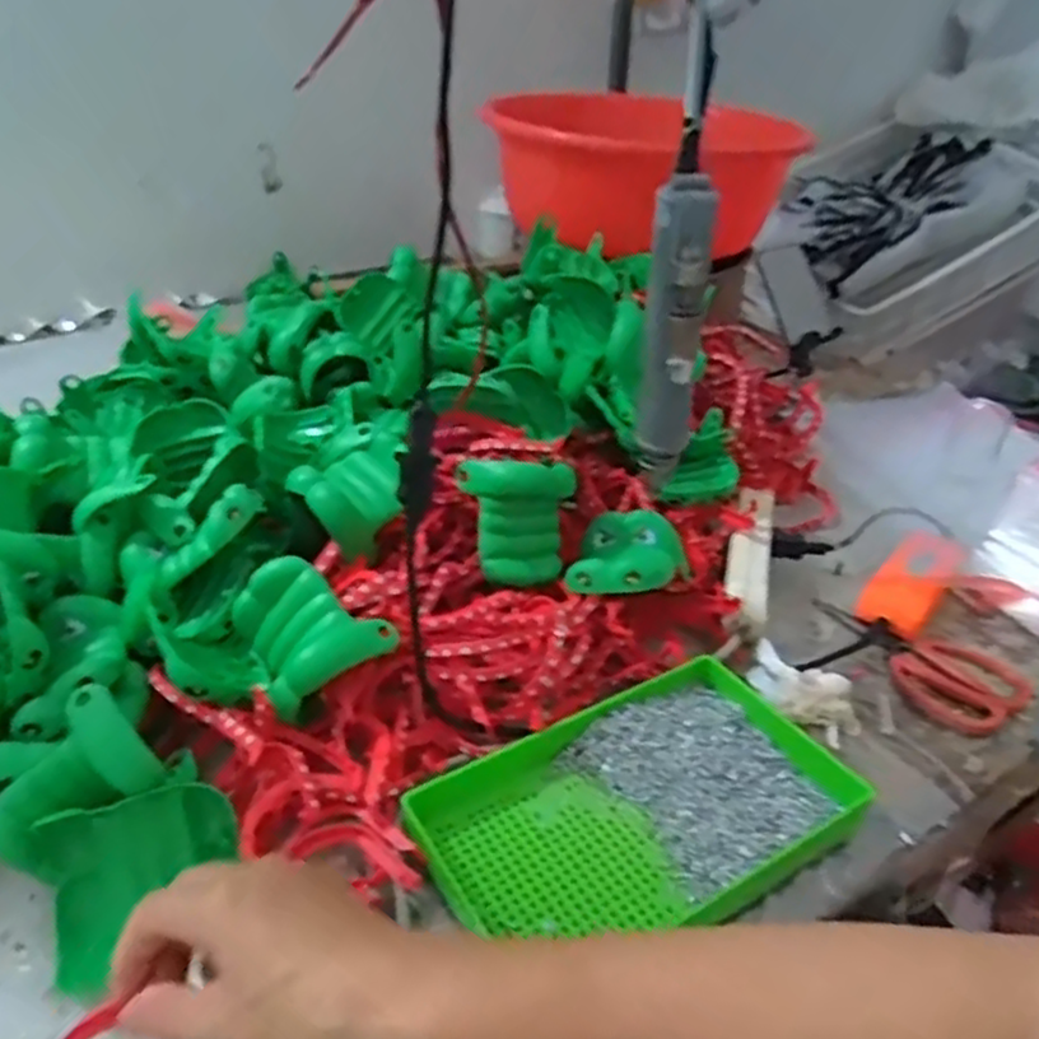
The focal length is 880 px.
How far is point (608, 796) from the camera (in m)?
0.519
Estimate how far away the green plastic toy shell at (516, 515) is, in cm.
69.1
